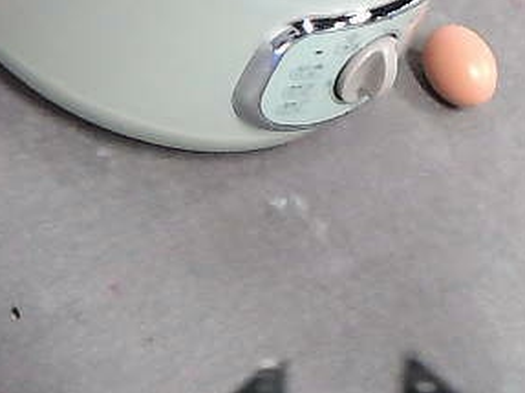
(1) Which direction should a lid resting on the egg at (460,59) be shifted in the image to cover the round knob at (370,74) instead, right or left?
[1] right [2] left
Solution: 2
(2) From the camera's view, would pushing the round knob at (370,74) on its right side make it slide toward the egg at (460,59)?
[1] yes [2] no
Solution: 2
